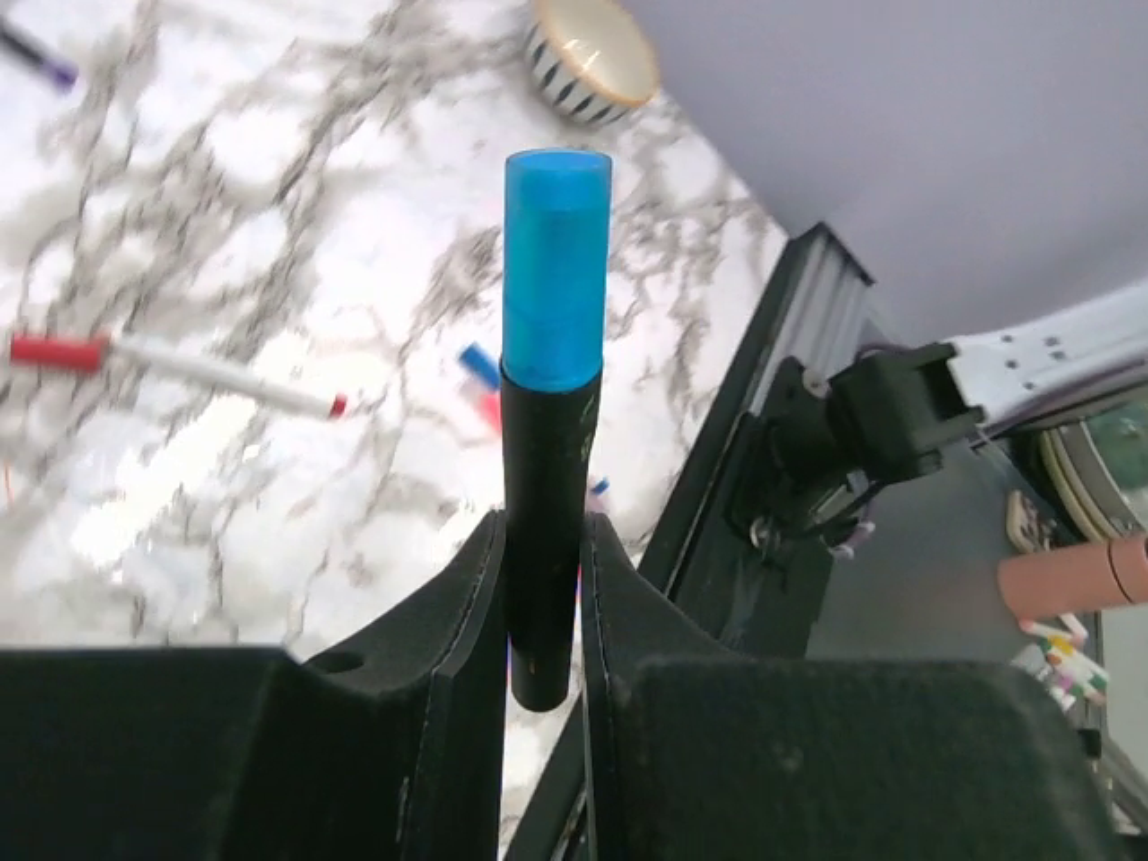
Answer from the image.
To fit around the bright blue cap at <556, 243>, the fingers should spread 1.3 cm.
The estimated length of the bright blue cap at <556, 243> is 3.2 cm.
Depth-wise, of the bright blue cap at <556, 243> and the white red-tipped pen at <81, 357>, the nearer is the bright blue cap.
